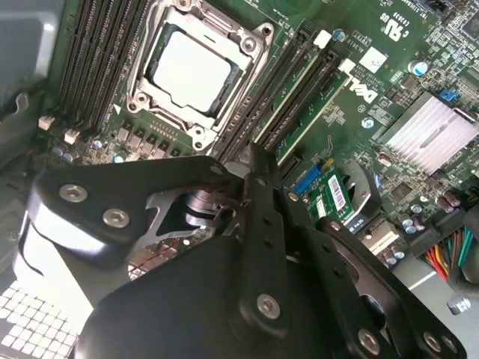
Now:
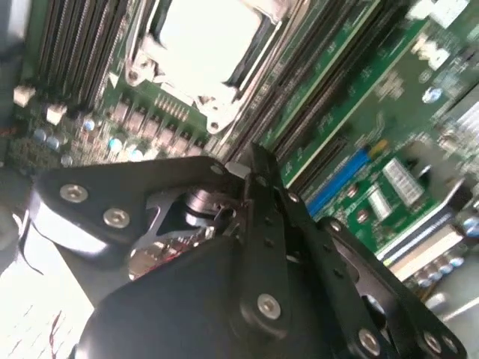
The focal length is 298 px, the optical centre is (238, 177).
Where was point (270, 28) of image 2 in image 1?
[239, 73]
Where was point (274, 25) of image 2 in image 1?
[241, 71]
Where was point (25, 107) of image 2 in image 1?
[47, 131]
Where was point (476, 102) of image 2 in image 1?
[400, 128]
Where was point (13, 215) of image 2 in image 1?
hidden
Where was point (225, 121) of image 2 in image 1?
[207, 142]
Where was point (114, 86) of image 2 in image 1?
[117, 114]
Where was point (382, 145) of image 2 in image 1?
[330, 162]
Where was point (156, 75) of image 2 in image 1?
[151, 106]
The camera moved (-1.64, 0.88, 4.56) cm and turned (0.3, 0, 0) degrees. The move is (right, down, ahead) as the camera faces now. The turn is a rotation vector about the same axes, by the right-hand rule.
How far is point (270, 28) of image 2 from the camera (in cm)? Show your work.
Match in image 1: (239, 73)
Lens distortion: small
With the camera's turn undone = (239, 73) rotated by (-0.3, 0, 0) degrees = (239, 75)
Disparity in y = 75 − 28 = 47 px
Pixels from centre = 75 − 177 = -102 px
Depth = (focal length × move down − pixels from centre × move ahead) ÷ disparity = (298 × 0.88 − (-102) × 4.56) ÷ 47 = (262.24 − (-465.12)) ÷ 47 = 727.36 ÷ 47 = 15.5 cm
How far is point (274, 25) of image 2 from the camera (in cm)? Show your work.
Match in image 1: (241, 71)
Lens distortion: small
With the camera's turn undone = (241, 71) rotated by (-0.3, 0, 0) degrees = (241, 73)
Disparity in y = 73 − 25 = 48 px
Pixels from centre = 73 − 177 = -104 px
Depth = (focal length × move down − pixels from centre × move ahead) ÷ disparity = (298 × 0.88 − (-104) × 4.56) ÷ 48 = (262.24 − (-474.24)) ÷ 48 = 736.48 ÷ 48 = 15.3 cm
